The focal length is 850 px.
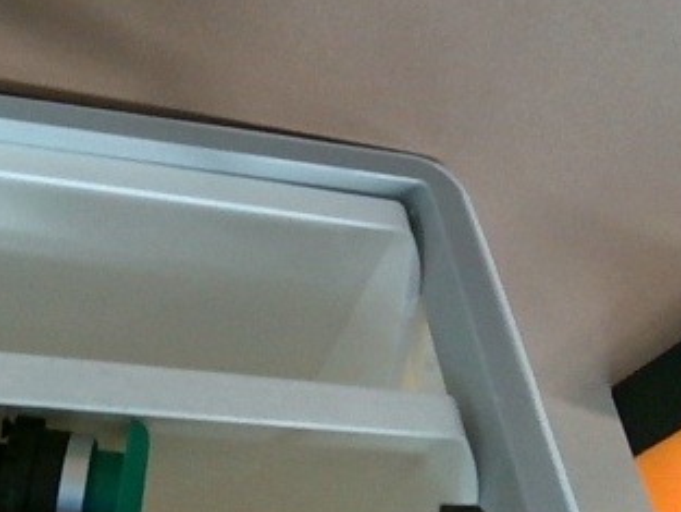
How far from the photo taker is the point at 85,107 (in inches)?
8.95

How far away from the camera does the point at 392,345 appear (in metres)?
0.252

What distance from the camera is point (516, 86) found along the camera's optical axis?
0.800 feet

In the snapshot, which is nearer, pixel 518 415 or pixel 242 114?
pixel 518 415

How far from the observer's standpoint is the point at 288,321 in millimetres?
280

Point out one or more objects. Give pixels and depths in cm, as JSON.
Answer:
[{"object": "white plastic drawer", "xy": [192, 397], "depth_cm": 18.5}]

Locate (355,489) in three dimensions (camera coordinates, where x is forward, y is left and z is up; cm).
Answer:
(21.1, -0.3, -5.7)

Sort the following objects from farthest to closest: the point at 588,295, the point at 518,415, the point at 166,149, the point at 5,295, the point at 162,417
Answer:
the point at 588,295
the point at 5,295
the point at 166,149
the point at 518,415
the point at 162,417

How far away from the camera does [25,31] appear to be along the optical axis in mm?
212

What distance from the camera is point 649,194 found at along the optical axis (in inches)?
11.12

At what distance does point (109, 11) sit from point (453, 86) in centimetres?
9.7

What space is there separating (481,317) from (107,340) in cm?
12.8

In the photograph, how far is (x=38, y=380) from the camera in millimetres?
173

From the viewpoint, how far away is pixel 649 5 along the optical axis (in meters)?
0.229

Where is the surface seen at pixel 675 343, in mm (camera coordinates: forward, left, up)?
(346, -129, -34)

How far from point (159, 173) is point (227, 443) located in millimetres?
78

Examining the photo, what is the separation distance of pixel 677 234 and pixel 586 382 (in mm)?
87

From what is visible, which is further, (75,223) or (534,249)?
(534,249)
